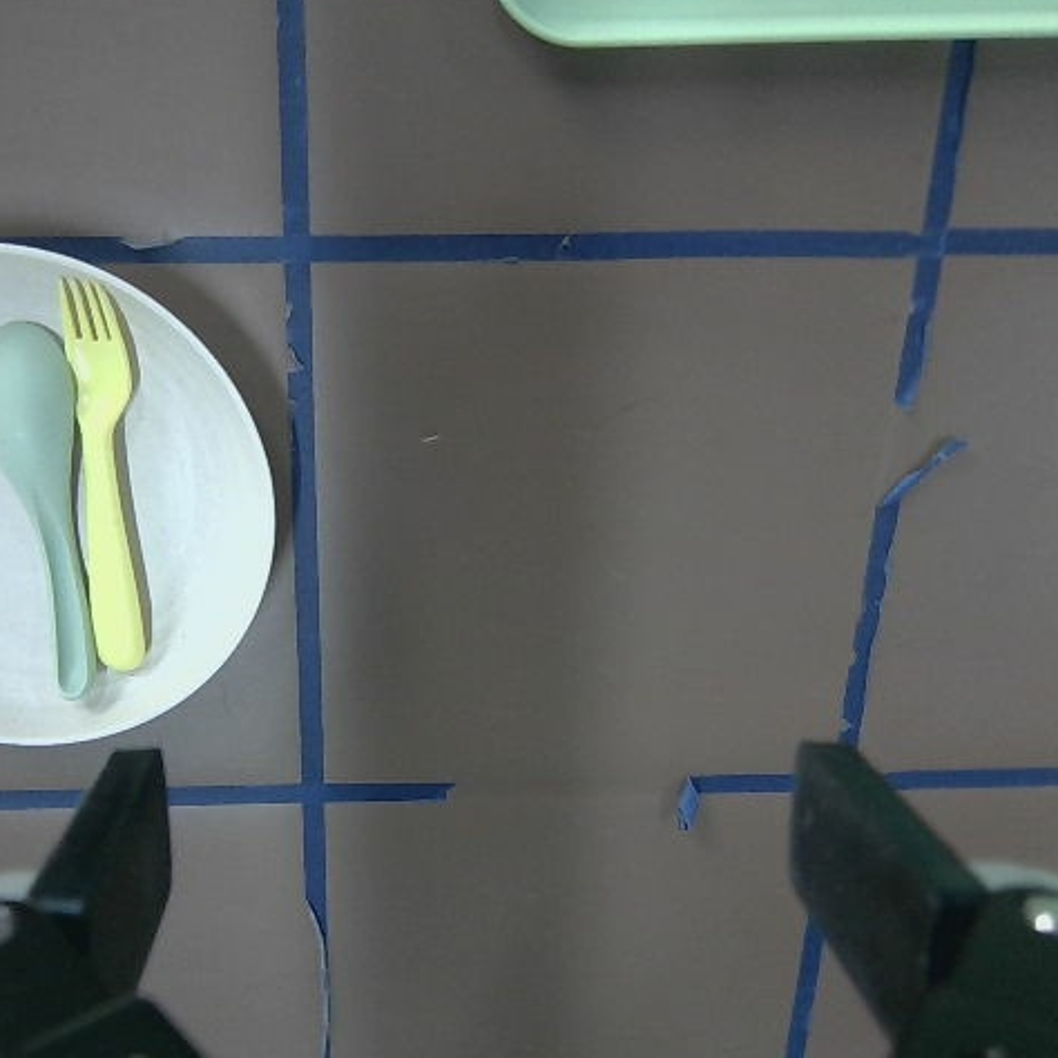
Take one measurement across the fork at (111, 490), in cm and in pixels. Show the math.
Physical span ≈ 15.6 cm
Edges: (93, 281), (128, 671)
Apparent span = √((128 − 93)² + (671 − 281)²) = 392 px
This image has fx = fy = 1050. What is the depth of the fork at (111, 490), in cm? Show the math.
Depth = focal length × physical span / apparent span = 1050 × 15.6 / 392 = 41.8 cm
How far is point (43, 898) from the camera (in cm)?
10.9
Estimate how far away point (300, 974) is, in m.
0.50
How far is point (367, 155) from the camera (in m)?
0.38
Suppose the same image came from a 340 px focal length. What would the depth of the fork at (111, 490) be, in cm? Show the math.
Depth = focal length × physical span / apparent span = 340 × 15.6 / 392 = 13.5 cm
